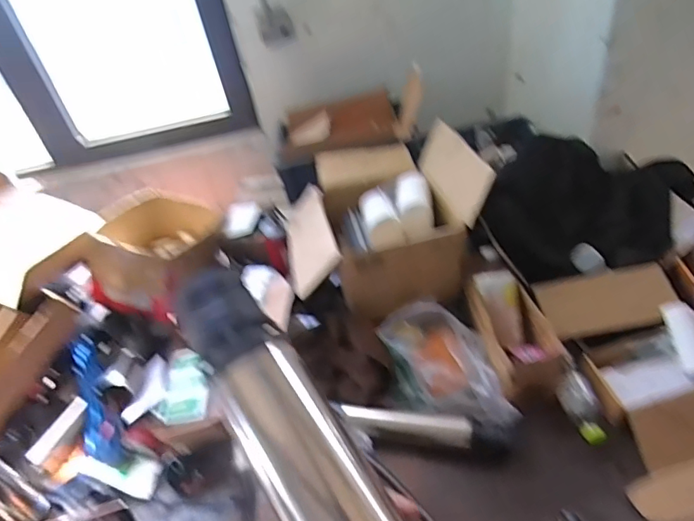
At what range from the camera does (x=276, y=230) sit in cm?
125.3

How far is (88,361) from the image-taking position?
46.97 inches

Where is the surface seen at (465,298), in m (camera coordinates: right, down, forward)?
(0.265, 0.085, 1.033)

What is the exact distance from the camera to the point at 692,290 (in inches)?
37.57

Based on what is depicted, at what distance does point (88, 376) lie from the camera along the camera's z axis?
1170 mm

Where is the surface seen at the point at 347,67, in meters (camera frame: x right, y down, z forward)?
(0.006, -0.612, 1.499)

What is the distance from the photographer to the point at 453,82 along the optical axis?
73.14 inches

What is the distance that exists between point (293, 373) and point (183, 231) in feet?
4.093

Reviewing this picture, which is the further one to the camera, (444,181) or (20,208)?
(20,208)

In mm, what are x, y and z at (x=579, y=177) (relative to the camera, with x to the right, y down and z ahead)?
(550, -196, 1088)

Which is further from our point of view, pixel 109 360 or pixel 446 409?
pixel 109 360

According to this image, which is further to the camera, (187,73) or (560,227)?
(187,73)

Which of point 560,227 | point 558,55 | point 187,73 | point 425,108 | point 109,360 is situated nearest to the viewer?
point 560,227

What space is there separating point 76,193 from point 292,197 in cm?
79.8

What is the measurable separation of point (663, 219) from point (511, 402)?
0.557m

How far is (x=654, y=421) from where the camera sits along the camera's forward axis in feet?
2.635

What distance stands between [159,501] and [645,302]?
1.102 metres

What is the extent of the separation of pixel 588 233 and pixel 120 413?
1.133 metres

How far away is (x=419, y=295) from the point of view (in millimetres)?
993

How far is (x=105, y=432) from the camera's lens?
1085 millimetres

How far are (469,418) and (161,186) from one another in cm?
132.6

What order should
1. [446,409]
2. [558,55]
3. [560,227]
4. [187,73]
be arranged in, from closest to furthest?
1. [446,409]
2. [560,227]
3. [558,55]
4. [187,73]

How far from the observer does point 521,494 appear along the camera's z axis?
2.607 ft
